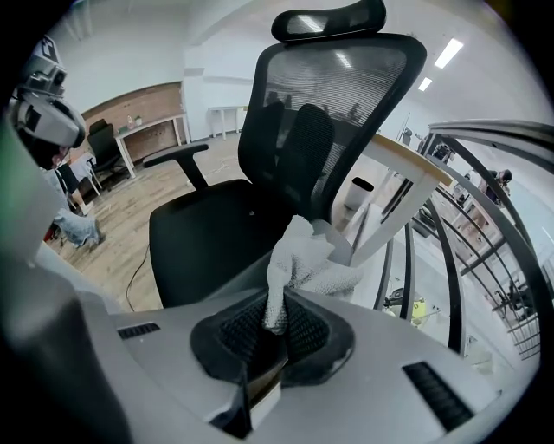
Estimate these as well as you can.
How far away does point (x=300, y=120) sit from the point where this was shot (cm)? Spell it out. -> Twenty-seven centimetres.
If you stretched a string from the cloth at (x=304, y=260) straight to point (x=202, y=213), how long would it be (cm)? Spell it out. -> Forty-one centimetres.
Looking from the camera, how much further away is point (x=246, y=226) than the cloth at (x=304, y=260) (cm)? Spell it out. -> Twenty-eight centimetres.
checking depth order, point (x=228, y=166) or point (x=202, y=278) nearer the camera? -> Point (x=202, y=278).
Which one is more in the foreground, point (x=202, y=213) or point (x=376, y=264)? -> Point (x=202, y=213).
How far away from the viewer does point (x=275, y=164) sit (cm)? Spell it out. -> Thirty-eight centimetres.
